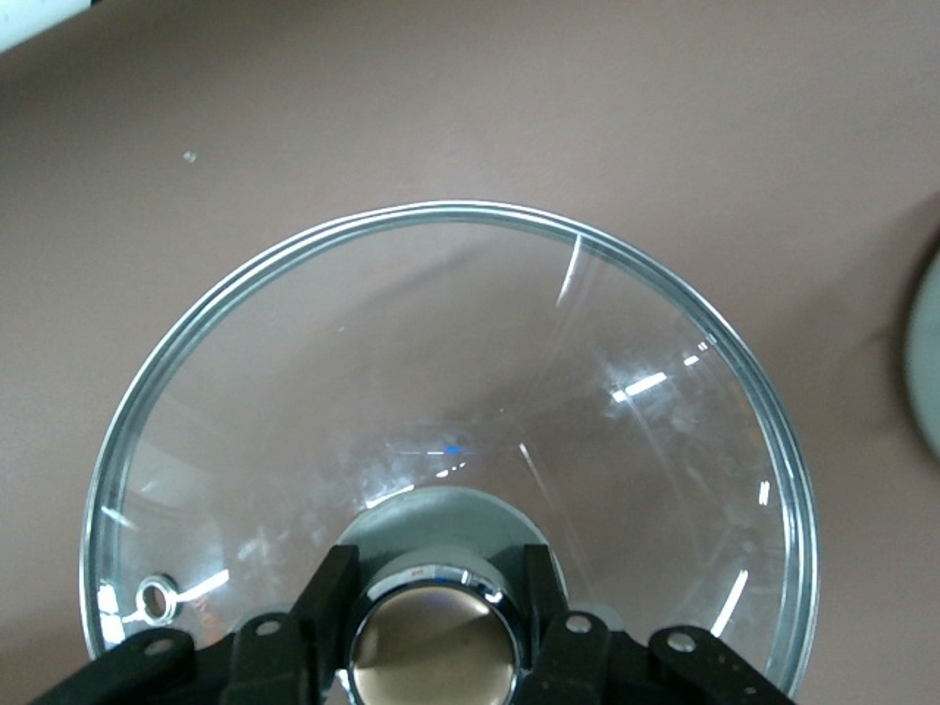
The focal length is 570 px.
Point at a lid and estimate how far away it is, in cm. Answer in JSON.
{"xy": [494, 348], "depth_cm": 32.8}
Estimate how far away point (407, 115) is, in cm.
35.7
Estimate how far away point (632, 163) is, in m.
0.360
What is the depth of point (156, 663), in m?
0.102
